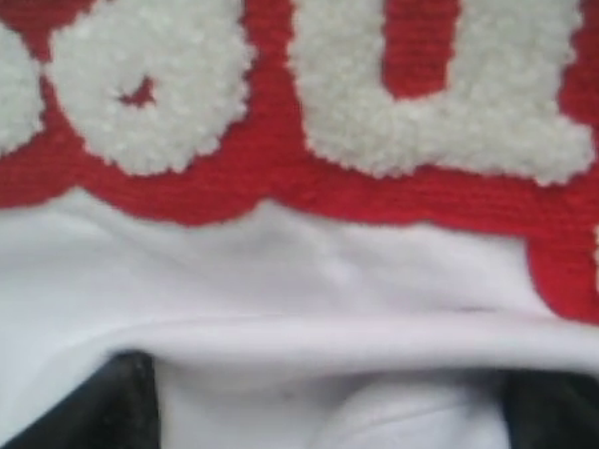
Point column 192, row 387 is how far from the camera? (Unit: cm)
11.7
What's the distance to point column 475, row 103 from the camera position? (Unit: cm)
9.9
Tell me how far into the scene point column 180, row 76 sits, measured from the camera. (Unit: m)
0.107
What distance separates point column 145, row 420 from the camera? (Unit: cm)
11.1
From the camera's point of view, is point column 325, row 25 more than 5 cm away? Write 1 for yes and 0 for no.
1
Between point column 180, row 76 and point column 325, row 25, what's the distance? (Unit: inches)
1.0
